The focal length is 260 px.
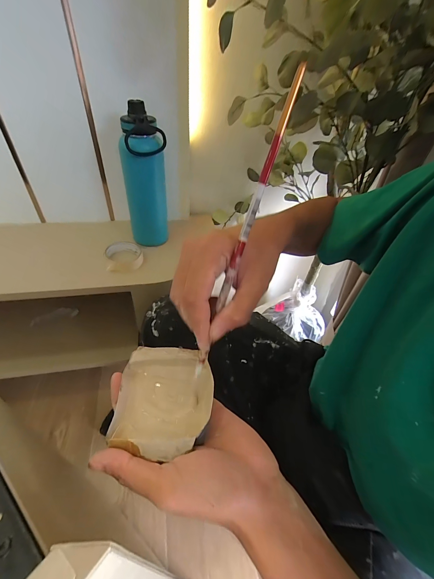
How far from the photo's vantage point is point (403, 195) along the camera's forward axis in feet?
0.846

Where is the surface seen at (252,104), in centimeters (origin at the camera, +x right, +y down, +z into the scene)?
(6.8, -36.0, 50.2)

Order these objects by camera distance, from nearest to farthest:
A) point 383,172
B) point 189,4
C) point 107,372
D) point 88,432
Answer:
point 189,4
point 383,172
point 88,432
point 107,372

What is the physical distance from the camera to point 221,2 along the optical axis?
0.388 m

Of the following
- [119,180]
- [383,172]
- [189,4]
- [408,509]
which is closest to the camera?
[408,509]

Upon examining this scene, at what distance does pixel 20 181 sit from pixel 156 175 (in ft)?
1.168

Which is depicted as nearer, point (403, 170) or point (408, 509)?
point (408, 509)

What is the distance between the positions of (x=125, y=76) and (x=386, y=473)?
0.822m

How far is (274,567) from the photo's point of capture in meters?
0.177

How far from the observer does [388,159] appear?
19.20 inches

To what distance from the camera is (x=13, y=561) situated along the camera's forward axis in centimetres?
13.2

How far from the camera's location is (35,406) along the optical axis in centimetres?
80.3

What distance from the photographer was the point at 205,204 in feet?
2.722

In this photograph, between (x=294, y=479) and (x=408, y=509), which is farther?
(x=294, y=479)

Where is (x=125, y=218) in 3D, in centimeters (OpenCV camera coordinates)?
(-25.6, -20.1, 72.5)

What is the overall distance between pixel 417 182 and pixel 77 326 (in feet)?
2.865

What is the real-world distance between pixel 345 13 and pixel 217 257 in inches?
23.26

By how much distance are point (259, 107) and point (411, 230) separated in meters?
0.427

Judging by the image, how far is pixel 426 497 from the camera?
234 mm

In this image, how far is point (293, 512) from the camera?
0.642 ft

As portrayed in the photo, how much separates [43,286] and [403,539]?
2.849ft

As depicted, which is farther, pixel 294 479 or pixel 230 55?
pixel 230 55

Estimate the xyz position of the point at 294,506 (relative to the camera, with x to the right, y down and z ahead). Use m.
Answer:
(0.060, 0.169, 0.200)
